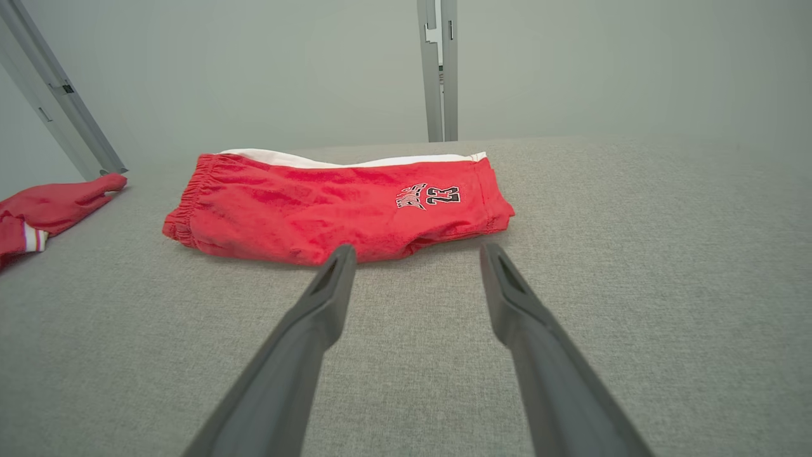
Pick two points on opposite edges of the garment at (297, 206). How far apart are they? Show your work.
Physical size ≈ 30.2 cm
Opposite edges: (179, 205), (513, 210)
Apparent size = √((513 - 179)² + (210 - 205)²) = 334 px
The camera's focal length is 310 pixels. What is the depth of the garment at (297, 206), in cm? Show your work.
Depth = focal length × physical size / apparent size = 310 × 30.2 / 334 = 28.0 cm
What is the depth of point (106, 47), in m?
0.749
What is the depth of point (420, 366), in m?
0.198
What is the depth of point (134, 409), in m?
0.203
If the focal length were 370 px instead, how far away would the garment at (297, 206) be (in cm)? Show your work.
Depth = focal length × physical size / apparent size = 370 × 30.2 / 334 = 33.5 cm
